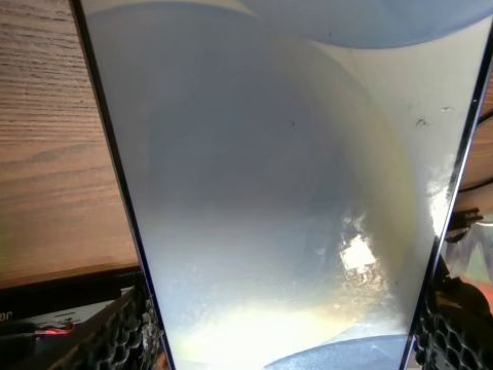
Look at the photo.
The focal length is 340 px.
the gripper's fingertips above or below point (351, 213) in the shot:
below
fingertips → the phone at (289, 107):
5.6cm
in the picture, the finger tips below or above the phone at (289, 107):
below
